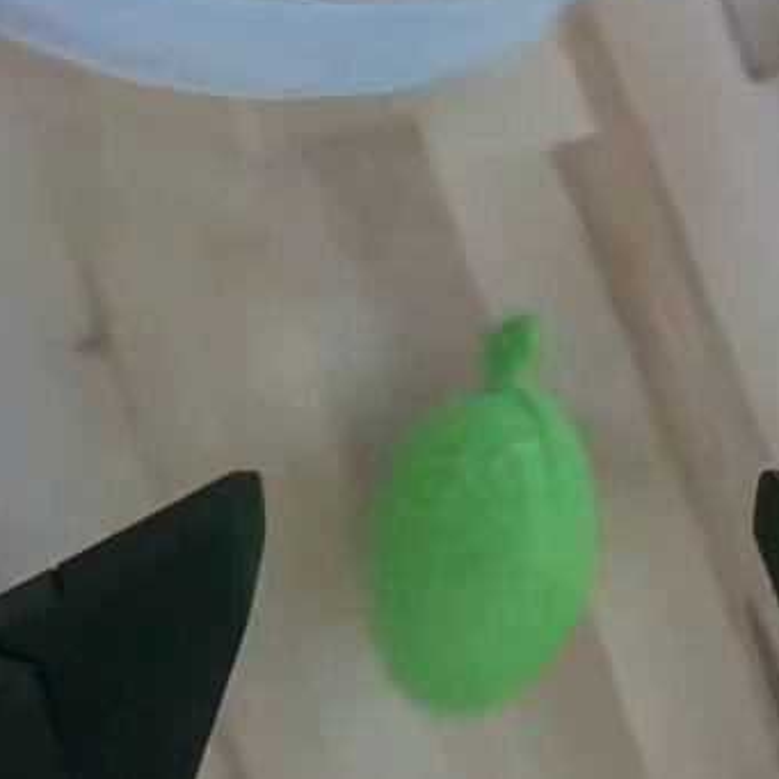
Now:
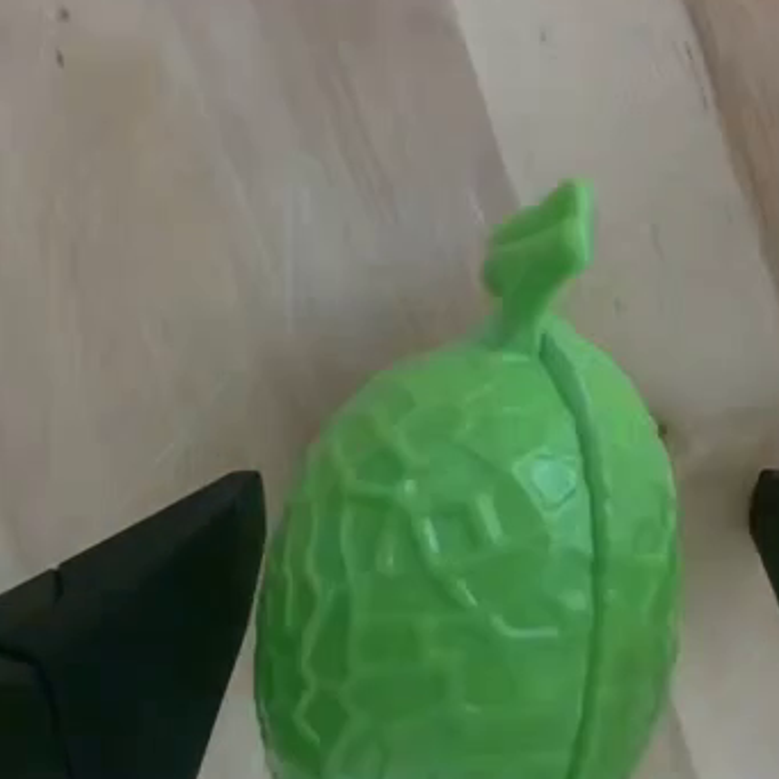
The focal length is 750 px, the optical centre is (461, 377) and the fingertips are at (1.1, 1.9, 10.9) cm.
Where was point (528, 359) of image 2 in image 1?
[510, 400]
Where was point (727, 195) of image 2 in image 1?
[604, 305]
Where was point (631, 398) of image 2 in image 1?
[563, 413]
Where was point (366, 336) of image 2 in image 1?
[395, 387]
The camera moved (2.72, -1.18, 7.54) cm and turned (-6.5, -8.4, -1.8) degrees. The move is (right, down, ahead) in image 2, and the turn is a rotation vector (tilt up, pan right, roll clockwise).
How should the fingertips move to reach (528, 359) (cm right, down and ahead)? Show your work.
Match in image 1: (510, 400)
Lens distortion: small
Corrected for the turn = (510, 400) rotated by (6.5, 8.4, 1.8) degrees = (623, 318)
Parallax in x = 623 - 528 = 95 px
Pixels from centre = 623 - 461 = 162 px
Depth = (focal length × move right - pixels from centre × move ahead) / parallax = (750 × 2.72 - 162 × 7.54) / 95 = (2040 - 1221.48) / 95 = 818.52 / 95 = 8.6 cm
Right of the camera = (x - centre x) × depth / focal length = (528 - 461) × 8.6 / 750 = 0.8 cm
Down from the camera = (y - centre y) × depth / focal length = (359 - 377) × 8.6 / 750 = -0.2 cm
From the fingertips = (right, down, depth) - fingertips = (0.8, -0.2, 8.6) - (1.1, 1.9, 10.9) = (-0.3, -2.1, -2.3) cm
Between the fingers? no
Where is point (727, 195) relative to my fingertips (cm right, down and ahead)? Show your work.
Match in image 1: (604, 305)
Lens distortion: small
Corrected for the turn = (604, 305) rotated by (6.5, 8.4, 1.8) degrees = (730, 220)
Parallax in y = 220 - 195 = 25 px
Pixels from centre = 220 - 377 = -157 px
Depth = (focal length × move down - pixels from centre × move ahead) / parallax = (750 × (-1.18) - (-157) × 7.54) / 25 = (-885 - (-1183.78)) / 25 = 298.78 / 25 = 12.0 cm
Right of the camera = (x - centre x) × depth / focal length = (727 - 461) × 12.0 / 750 = 4.3 cm
Down from the camera = (y - centre y) × depth / focal length = (195 - 377) × 12.0 / 750 = -2.9 cm
From the fingertips = (right, down, depth) - fingertips = (4.3, -2.9, 12.0) - (1.1, 1.9, 10.9) = (3.2, -4.8, 1.1) cm
Between the fingers? no
